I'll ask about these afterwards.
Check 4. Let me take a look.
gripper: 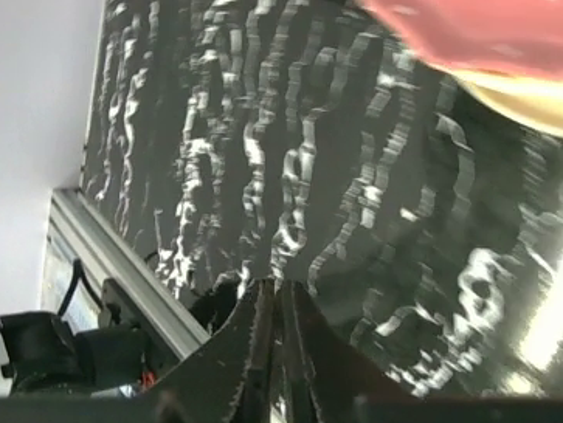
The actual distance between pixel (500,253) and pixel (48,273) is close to 71.2cm.
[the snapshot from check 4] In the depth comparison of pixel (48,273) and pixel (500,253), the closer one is pixel (500,253).
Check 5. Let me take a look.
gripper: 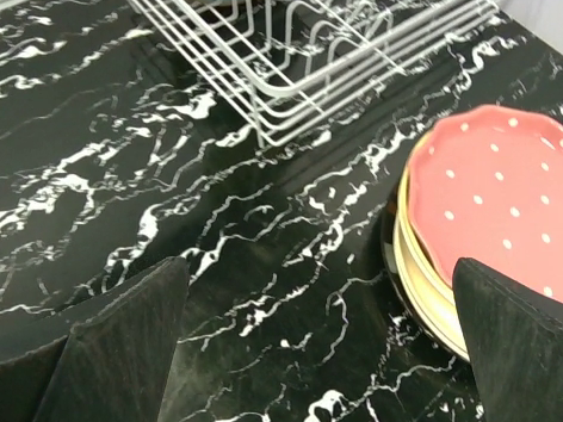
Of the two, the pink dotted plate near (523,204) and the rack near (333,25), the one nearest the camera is the pink dotted plate.
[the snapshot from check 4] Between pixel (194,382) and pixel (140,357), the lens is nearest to pixel (194,382).
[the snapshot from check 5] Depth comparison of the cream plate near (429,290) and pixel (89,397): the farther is the cream plate near (429,290).
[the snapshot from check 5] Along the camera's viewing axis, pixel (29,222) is 41.9cm out.
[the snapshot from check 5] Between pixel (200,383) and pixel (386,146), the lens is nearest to pixel (200,383).
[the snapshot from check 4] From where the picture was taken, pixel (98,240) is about 72.9cm away.
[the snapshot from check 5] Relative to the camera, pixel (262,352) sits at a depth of 37.6cm.
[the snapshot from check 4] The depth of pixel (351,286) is 40.0cm.
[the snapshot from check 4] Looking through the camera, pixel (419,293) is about 35.7cm away.
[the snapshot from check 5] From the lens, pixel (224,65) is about 50.6cm away.
